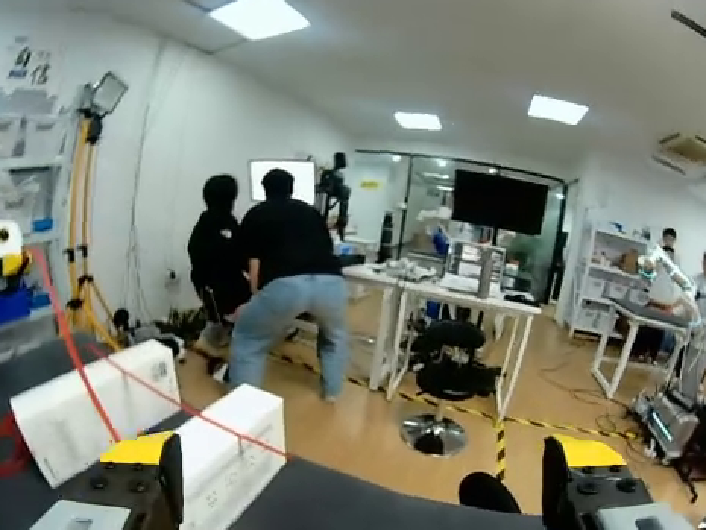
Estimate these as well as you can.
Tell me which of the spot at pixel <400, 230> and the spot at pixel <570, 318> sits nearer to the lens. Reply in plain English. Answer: Between the spot at pixel <400, 230> and the spot at pixel <570, 318>, the lens is nearest to the spot at pixel <570, 318>.
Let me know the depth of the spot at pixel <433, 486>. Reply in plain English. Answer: The spot at pixel <433, 486> has a depth from the camera of 115 cm.
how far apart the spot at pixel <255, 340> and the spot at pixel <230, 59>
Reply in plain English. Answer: The vector from the spot at pixel <255, 340> to the spot at pixel <230, 59> has a length of 295 cm.
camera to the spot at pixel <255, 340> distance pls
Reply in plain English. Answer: The spot at pixel <255, 340> sits 151 cm from the camera.
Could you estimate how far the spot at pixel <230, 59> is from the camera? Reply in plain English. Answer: The z-distance from the camera to the spot at pixel <230, 59> is 271 cm.
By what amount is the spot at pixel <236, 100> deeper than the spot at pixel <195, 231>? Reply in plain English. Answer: The camera's distance to the spot at pixel <236, 100> is greater than its distance to the spot at pixel <195, 231> by 136 cm.
